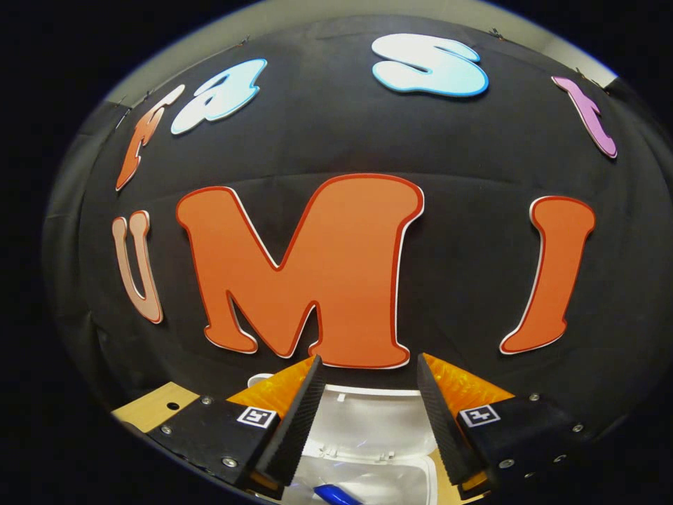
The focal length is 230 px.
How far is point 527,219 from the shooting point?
207mm

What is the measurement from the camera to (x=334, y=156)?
0.24 meters

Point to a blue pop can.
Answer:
(333,494)

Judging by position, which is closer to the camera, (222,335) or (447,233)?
(447,233)

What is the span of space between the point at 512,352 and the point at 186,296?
0.56 m

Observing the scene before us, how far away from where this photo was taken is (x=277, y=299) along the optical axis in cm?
27.5

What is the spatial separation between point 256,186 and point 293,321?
0.658 feet

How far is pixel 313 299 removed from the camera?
265 millimetres

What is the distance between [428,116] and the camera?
0.21 meters

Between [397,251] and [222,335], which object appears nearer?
[397,251]

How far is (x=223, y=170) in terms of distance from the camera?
26.7cm

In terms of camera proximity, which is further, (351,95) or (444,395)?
(351,95)

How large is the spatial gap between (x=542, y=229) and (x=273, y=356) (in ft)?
1.47

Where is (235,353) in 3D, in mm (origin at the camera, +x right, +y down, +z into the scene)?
(-186, 198, 331)

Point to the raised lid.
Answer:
(368, 420)

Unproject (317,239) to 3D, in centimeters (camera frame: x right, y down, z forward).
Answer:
(-2.2, -1.6, 25.1)

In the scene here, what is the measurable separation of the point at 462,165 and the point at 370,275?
0.606ft

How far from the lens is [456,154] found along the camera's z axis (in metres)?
0.21

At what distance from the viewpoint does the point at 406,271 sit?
24.5 centimetres
